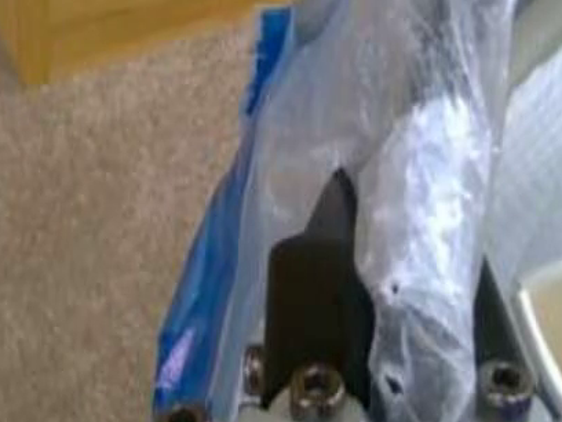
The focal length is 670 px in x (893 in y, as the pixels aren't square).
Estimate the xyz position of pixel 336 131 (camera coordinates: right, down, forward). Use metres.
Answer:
(0.012, -0.012, 0.140)

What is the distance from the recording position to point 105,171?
1.706 feet

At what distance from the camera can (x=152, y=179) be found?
52.8 cm

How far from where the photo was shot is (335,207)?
0.127 m

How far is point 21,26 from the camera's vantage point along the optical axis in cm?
52.5

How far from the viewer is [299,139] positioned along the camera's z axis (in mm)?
150

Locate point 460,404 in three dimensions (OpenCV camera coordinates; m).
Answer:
(0.027, 0.022, 0.100)

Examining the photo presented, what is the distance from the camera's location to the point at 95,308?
45.8 cm

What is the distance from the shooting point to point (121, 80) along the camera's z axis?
57.3 centimetres

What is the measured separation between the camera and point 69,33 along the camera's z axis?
21.09 inches

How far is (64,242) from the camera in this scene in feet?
1.569

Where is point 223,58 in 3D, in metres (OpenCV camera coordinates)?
(-0.052, -0.105, 0.622)
